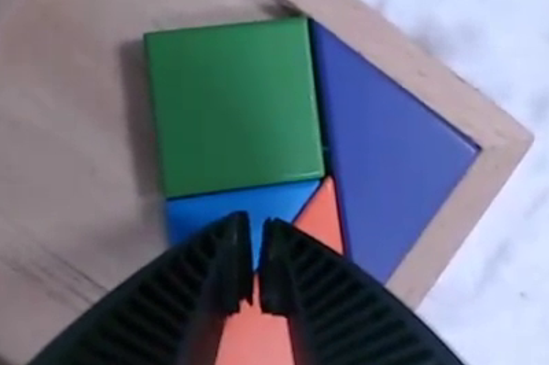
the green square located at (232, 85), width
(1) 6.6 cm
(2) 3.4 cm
(2)
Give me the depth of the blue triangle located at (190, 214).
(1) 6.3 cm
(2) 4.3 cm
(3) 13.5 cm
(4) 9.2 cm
(3)
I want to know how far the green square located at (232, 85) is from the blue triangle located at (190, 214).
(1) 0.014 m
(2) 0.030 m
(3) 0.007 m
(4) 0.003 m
(2)
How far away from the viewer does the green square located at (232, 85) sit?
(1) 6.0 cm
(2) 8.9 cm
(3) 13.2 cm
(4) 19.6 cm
(3)
